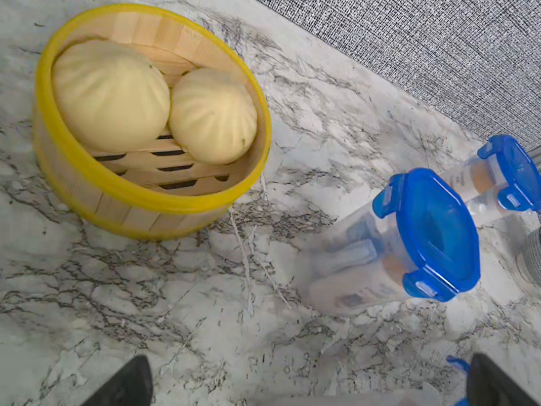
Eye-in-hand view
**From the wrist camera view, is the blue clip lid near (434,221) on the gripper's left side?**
no

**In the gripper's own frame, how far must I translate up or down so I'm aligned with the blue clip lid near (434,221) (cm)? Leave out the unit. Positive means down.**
4

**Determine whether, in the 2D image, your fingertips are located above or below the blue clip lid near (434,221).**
below

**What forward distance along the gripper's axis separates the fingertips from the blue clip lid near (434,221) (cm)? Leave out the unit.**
13

